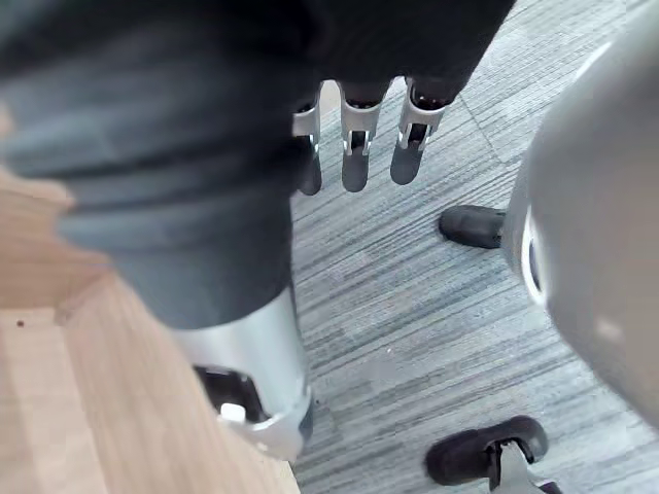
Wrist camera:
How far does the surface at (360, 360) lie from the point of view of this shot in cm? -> about 57.6 centimeters
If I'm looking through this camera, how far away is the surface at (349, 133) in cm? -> about 14.7 centimeters
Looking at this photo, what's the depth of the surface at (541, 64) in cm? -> about 53.4 centimeters
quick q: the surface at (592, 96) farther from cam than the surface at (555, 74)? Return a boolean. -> false
